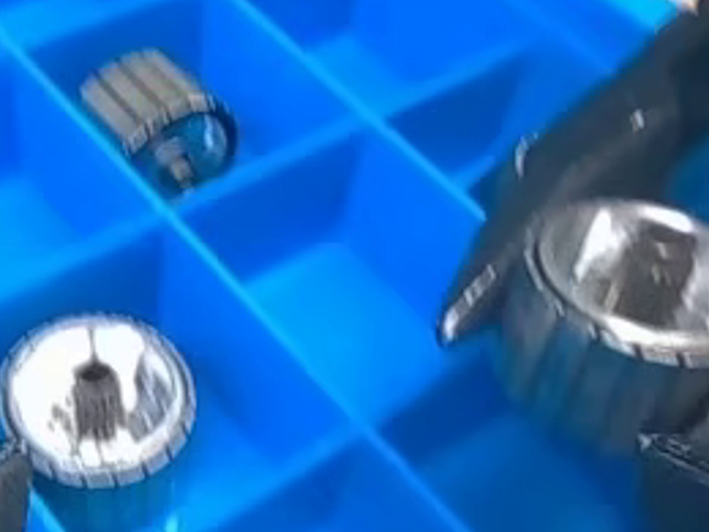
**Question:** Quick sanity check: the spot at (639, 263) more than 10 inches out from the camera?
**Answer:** No

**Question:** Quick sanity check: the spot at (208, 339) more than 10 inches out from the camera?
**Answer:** No

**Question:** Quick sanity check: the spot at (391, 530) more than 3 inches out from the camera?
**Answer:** Yes

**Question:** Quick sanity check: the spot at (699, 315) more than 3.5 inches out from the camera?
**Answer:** Yes

